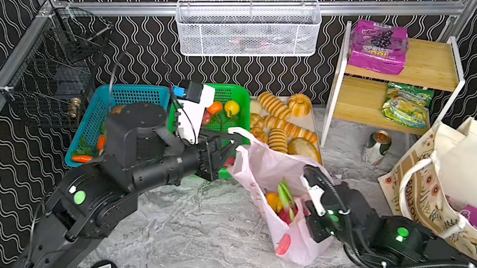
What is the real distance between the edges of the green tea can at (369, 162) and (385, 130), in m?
0.115
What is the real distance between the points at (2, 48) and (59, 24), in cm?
22.6
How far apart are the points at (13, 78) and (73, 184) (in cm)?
51.0
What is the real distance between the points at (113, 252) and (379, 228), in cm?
68.3
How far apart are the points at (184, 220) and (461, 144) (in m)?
0.748
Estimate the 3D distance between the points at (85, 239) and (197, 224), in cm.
57.4
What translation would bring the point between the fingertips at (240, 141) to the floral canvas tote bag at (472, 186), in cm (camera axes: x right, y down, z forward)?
59.2, 11.5, 26.3
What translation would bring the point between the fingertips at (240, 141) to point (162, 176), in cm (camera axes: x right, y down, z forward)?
-10.9, 4.9, -11.3
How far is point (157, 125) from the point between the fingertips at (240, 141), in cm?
20.3
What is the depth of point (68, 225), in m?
0.375
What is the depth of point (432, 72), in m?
0.855
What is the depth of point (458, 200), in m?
0.862
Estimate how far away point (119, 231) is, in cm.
92.6
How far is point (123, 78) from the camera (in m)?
1.183
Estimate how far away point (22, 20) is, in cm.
83.3
